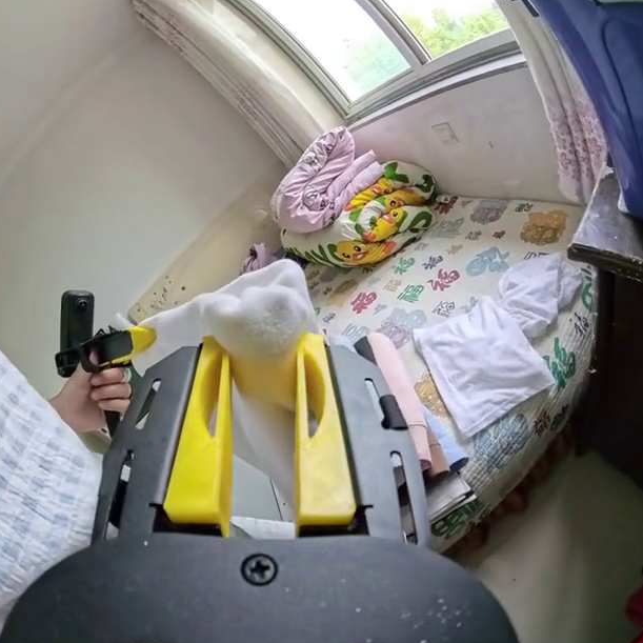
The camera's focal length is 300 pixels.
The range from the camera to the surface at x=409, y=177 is 6 ft.
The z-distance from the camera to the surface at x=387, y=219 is 6 ft.
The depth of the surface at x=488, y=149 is 4 ft.
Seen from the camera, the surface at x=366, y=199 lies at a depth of 6 ft.
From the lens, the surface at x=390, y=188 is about 6 ft away.
